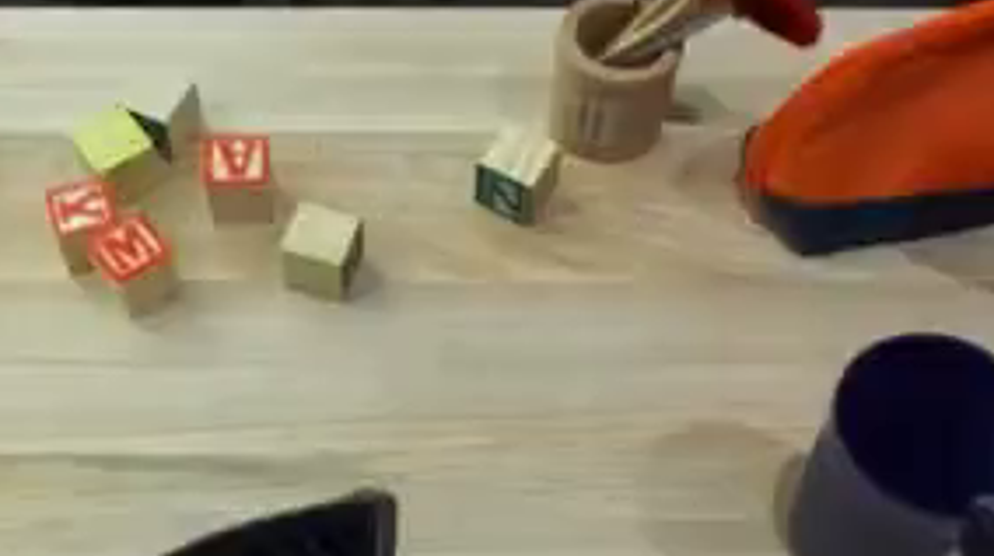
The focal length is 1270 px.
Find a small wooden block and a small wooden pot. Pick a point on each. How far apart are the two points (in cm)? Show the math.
Small wooden block: at (320, 246), depth ≈ 57.6 cm
Small wooden pot: at (607, 103), depth ≈ 60.2 cm
Offset across the image ≈ 15.2 cm
Depth offset = 60.2 − 57.6 = 2.6 cm
Distance = √(offset across the image² + depth offset²) = √(15.2² + 2.6²) = 15.4 cm
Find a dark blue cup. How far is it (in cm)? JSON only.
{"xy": [936, 442], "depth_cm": 49.8}
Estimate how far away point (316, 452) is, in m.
0.560
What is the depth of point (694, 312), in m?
0.595
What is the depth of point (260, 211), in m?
0.614
